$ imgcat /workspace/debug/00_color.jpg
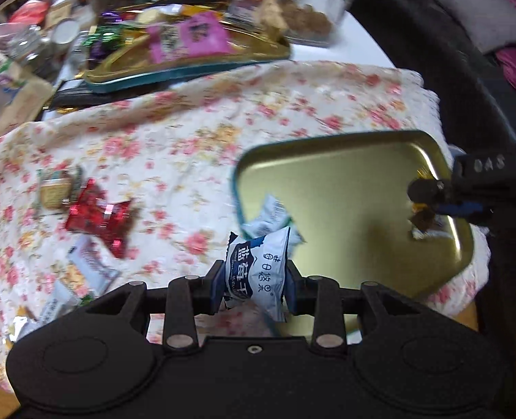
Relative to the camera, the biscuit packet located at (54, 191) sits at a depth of 22.4 centimeters.
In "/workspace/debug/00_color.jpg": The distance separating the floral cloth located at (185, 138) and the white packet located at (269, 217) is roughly 14.4 centimeters.
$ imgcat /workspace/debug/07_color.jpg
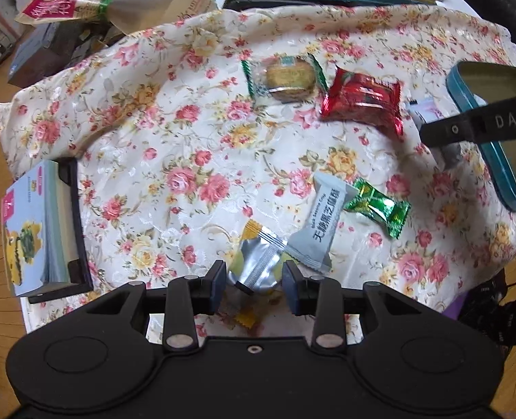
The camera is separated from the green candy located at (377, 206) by 19.9 centimeters.
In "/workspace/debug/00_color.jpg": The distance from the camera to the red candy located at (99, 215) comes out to 21.3 centimeters.
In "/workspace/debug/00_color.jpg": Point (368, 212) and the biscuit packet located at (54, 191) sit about 37.3 centimeters from each other.
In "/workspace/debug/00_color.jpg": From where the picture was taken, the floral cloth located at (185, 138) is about 28.9 centimeters away.
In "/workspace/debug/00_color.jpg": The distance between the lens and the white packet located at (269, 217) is 23.4 centimeters.
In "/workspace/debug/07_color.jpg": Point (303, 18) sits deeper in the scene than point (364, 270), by 3.2 centimeters.
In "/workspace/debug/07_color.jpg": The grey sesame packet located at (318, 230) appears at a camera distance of 19.1 centimeters.
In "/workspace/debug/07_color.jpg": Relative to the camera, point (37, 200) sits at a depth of 19.0 centimeters.
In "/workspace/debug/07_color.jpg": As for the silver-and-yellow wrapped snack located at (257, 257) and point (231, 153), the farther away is point (231, 153).
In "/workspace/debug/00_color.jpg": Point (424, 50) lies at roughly 54.3 centimeters from the camera.
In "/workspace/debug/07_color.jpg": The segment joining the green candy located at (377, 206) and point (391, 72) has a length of 17.8 centimeters.
